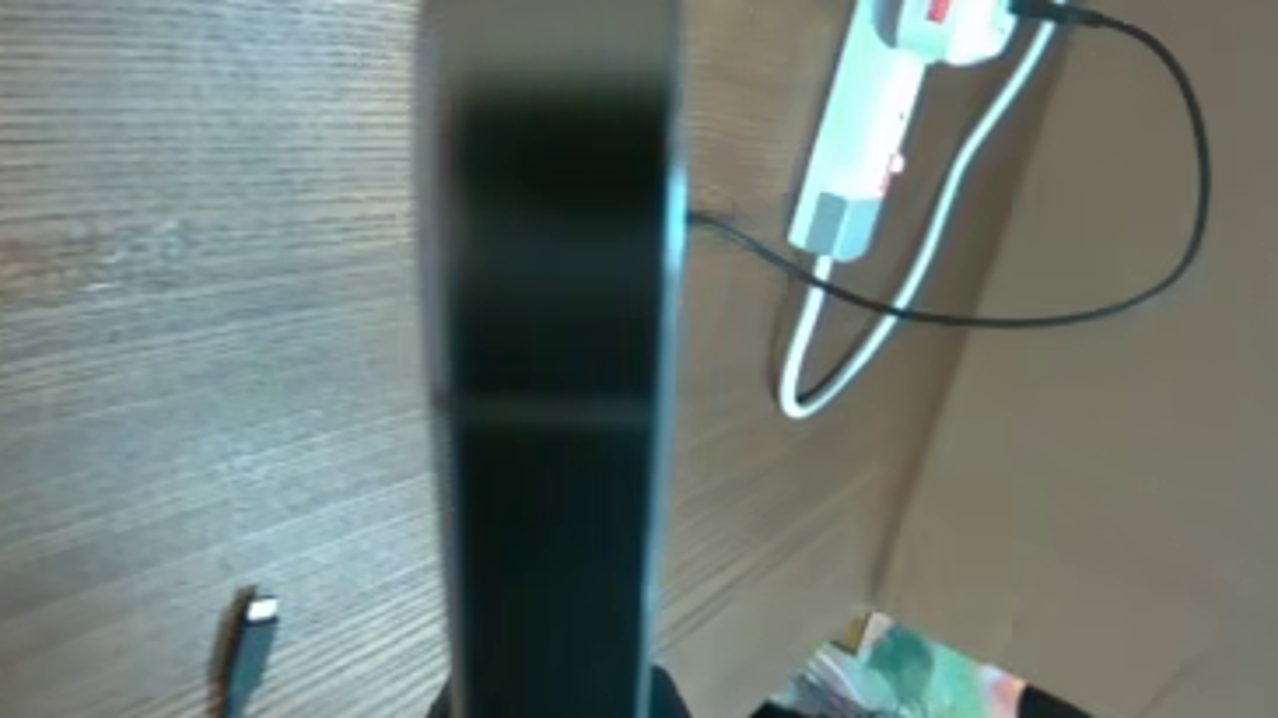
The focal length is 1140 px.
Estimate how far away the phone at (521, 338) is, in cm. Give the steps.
Real size ≈ 1.0 cm
Opposite edges: (432, 340), (674, 337)
Size in pixels = √((674 − 432)² + (340 − 337)²) = 242 px
Depth = focal length × real size ÷ size in pixels = 1140 × 1.0 ÷ 242 = 4.7 cm
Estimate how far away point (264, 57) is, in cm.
25.6
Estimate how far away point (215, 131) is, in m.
0.252
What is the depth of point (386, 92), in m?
0.291
